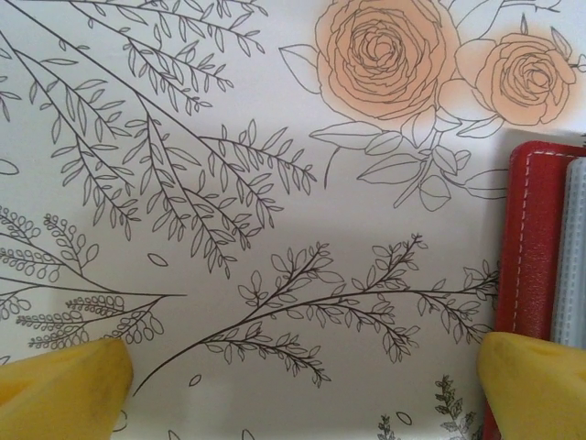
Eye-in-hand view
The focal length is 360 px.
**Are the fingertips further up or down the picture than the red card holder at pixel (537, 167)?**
In the picture, the fingertips appear further down.

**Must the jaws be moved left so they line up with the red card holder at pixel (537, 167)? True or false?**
False.

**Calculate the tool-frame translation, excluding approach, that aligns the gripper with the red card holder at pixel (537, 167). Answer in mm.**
The sideways and vertical offset from the gripper's axis to the red card holder at pixel (537, 167) is 63 millimetres to the right and 43 millimetres up.

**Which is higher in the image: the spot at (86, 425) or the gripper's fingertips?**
In the image, the gripper's fingertips appear higher than the spot at (86, 425).

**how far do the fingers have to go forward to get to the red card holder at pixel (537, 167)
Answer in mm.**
The gripper's remaining advance to be level with the red card holder at pixel (537, 167) is 22 millimetres.

